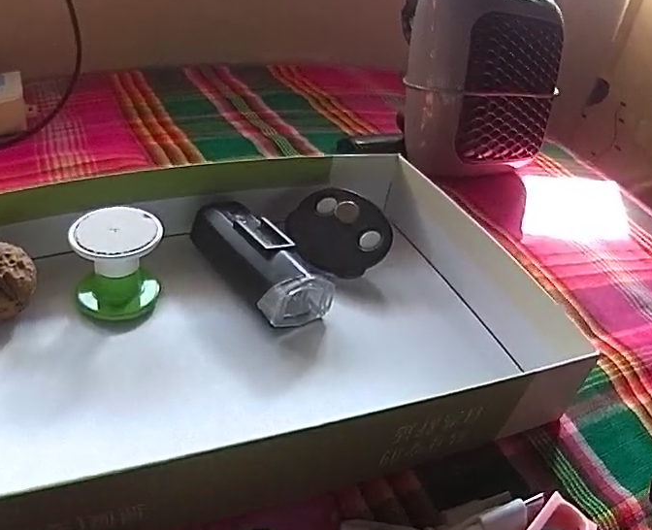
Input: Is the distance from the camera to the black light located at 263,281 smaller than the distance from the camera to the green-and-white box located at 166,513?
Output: No.
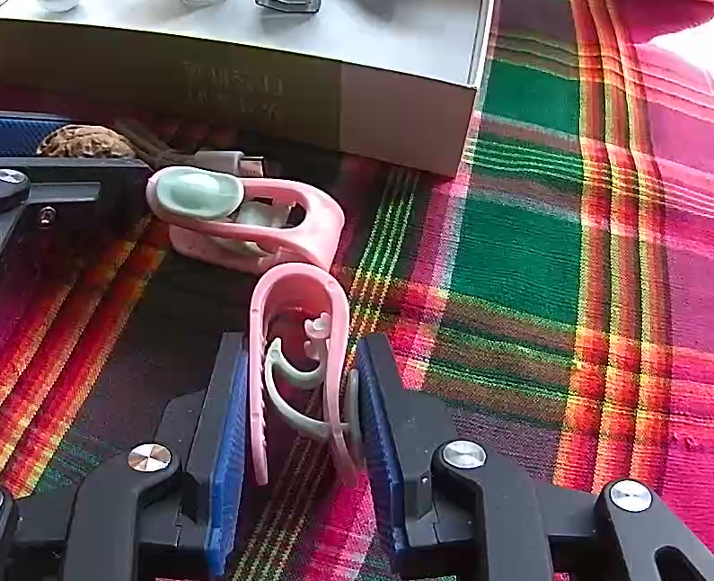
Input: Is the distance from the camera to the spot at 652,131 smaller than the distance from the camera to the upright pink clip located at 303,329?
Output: No.
